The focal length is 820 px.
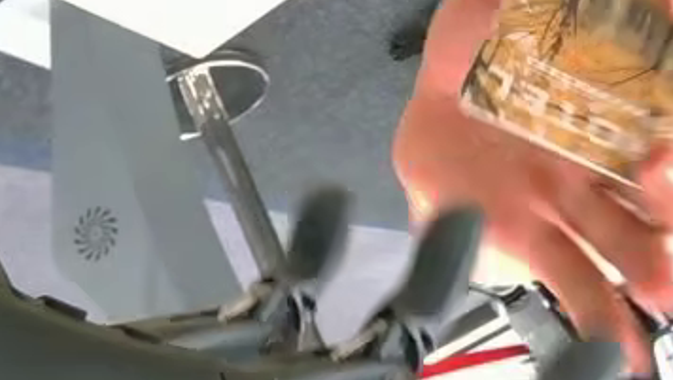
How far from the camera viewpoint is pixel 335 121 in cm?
260.3

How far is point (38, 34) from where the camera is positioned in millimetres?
1702

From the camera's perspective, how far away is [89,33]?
1551mm

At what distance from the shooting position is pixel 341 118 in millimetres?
2599

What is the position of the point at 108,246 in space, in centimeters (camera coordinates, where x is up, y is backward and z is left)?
(-9.3, -141.3, 36.2)

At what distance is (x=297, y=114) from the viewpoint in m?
2.48

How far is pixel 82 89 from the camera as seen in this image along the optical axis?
152.0 cm

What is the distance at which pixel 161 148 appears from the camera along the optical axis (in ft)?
5.02

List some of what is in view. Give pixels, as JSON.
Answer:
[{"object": "card", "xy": [581, 50]}]

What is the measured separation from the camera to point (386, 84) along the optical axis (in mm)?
2514
